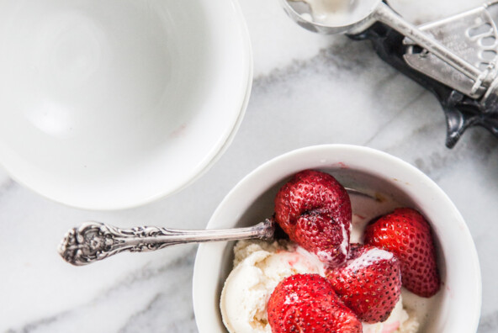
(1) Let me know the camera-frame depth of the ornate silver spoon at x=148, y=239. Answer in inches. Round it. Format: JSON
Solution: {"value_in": 15}
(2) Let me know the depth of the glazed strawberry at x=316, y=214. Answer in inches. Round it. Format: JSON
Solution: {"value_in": 15}
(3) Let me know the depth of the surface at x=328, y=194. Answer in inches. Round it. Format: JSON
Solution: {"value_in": 15}
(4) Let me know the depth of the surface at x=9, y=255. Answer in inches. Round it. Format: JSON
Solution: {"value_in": 18}
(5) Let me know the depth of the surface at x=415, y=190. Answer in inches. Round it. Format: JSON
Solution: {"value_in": 16}
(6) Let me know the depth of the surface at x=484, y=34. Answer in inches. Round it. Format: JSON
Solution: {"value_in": 17}
